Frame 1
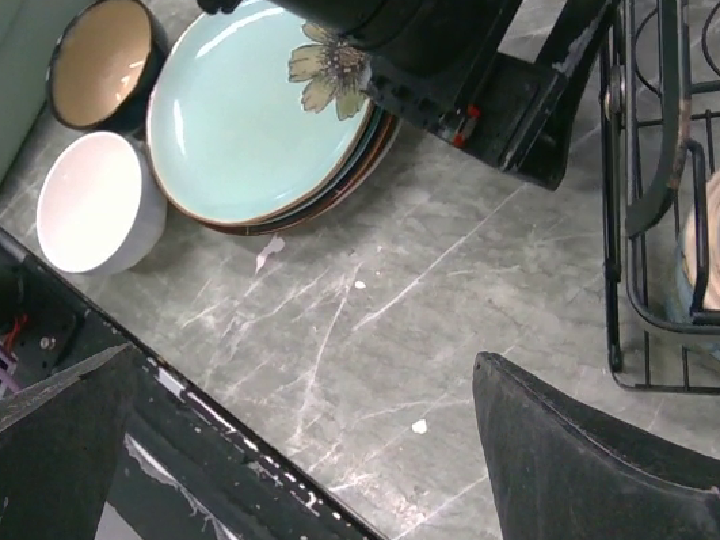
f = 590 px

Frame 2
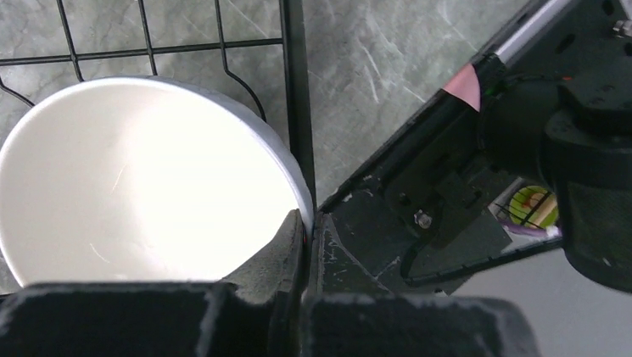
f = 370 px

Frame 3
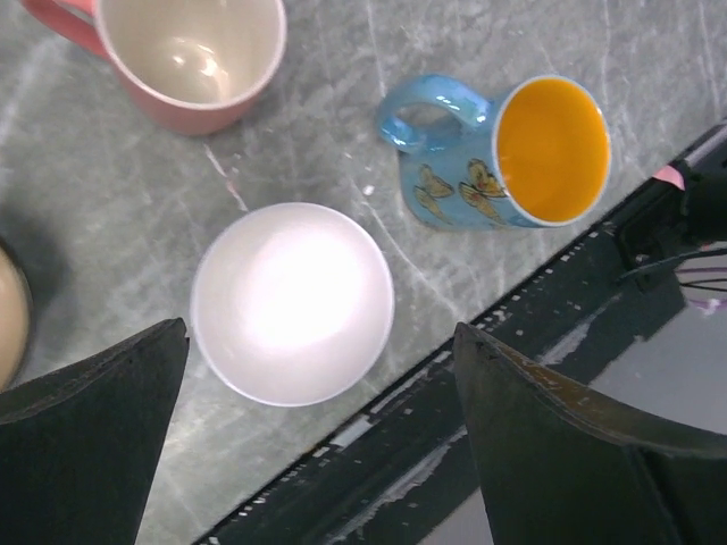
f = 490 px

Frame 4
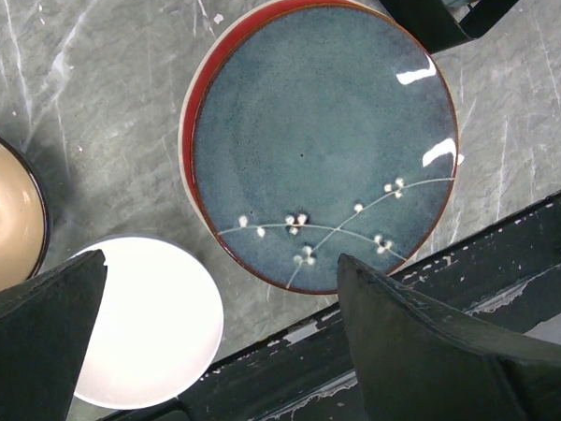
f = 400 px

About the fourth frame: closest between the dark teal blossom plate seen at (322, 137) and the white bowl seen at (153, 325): the white bowl
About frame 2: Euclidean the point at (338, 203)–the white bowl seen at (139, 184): 0.130 m
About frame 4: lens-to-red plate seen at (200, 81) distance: 0.272 m
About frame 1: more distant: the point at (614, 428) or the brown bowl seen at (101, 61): the brown bowl seen at (101, 61)
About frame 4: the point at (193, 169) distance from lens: 0.274 m
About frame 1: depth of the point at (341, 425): 0.405 m
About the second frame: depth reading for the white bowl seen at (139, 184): 0.158 m
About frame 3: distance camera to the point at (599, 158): 0.298 m
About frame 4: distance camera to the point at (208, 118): 0.274 m
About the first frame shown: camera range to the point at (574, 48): 0.278 m
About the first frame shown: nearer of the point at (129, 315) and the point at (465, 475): the point at (465, 475)
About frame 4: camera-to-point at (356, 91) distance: 0.322 m
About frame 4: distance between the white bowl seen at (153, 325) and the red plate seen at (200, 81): 0.169 m
